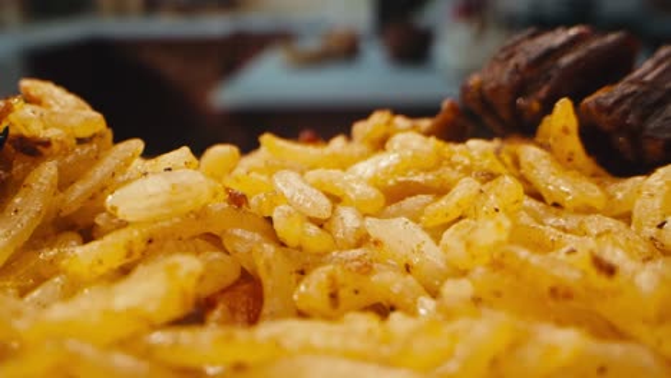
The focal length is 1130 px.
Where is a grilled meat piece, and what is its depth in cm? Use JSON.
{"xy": [545, 75], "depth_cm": 13.0}
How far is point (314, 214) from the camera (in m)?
0.12
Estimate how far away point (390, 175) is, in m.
0.12
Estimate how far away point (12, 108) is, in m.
0.12
